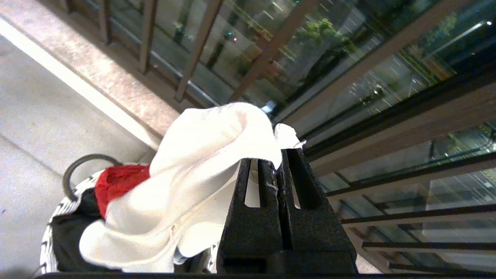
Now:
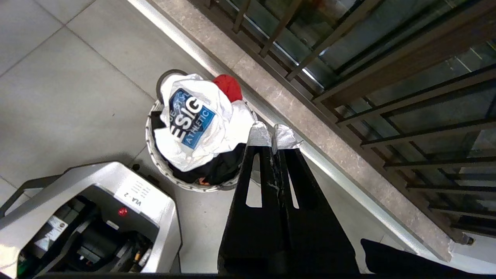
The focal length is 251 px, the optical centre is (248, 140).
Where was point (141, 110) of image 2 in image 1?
[50, 199]
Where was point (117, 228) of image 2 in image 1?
out of view
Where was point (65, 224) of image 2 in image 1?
out of view
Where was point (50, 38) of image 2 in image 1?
out of view
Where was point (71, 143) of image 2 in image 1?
out of view
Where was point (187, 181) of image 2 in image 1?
out of view
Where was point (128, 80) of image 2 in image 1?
[32, 159]
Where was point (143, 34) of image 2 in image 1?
[60, 101]
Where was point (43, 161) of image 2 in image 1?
out of view
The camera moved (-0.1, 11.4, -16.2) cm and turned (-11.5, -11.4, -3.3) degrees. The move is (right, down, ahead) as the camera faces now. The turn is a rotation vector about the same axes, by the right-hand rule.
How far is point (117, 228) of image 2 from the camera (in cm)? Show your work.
Match in image 1: out of view, so can't triangulate
Depth by eye ≈ 80.8 cm
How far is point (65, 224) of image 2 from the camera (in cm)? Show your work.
Match in image 1: out of view, so can't triangulate
Depth by eye ≈ 79.7 cm
